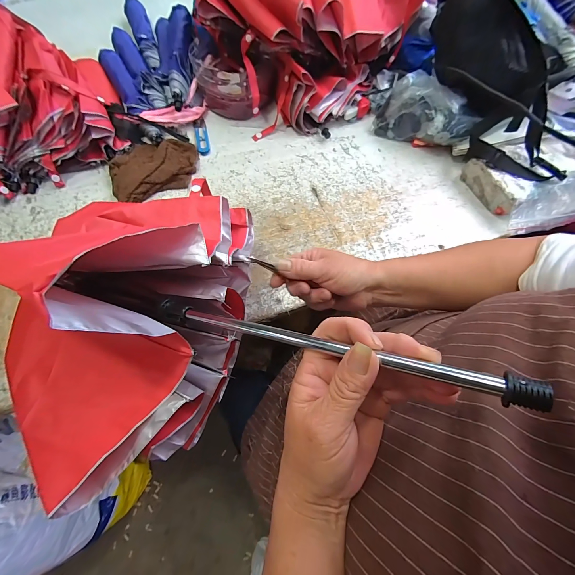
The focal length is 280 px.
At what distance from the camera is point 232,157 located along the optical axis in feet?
1.864

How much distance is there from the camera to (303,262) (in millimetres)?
311

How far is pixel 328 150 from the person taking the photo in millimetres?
584

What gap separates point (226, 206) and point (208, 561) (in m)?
1.213

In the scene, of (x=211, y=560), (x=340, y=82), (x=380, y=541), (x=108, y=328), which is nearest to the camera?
(x=380, y=541)

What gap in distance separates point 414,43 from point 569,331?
69.0 centimetres

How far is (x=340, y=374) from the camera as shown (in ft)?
0.541

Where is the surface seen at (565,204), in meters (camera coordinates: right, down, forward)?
(0.493, -0.147, 0.493)

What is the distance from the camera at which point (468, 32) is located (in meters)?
0.461

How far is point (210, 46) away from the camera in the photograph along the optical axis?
0.633 m

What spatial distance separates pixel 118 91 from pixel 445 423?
82.1 centimetres

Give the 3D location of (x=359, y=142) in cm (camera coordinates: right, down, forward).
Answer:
(15.4, -31.0, 59.3)

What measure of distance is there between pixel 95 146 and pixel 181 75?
22.6 cm

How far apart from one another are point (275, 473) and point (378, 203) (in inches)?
19.25

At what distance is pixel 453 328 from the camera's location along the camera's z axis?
0.790 ft

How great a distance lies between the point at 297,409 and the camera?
0.176 meters

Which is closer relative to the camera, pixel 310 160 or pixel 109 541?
pixel 310 160

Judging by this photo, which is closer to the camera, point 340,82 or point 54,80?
point 54,80

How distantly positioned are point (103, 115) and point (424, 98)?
59.9cm

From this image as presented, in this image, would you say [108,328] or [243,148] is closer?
[108,328]

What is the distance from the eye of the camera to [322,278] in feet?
1.017

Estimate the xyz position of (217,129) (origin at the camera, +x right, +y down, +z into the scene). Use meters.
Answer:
(-0.152, -0.344, 0.602)

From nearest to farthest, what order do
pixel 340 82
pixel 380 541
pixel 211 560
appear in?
pixel 380 541 → pixel 340 82 → pixel 211 560
